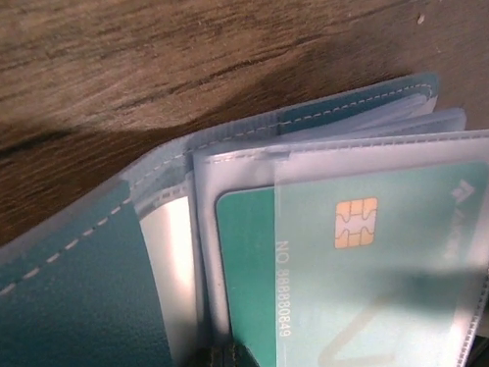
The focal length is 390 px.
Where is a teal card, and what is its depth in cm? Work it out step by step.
Position in the image: (349, 272)
Opposite edges: (232, 325), (462, 297)
Span in the image = sqrt((462 - 232)^2 + (325 - 297)^2) = 232 px
Actual span ≈ 5.4 cm
Depth = focal length * actual span / span in the image = 390 * 5.4 / 232 = 9.1 cm
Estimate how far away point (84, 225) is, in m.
0.061
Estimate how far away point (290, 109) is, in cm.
8.4
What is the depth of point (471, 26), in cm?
11.5
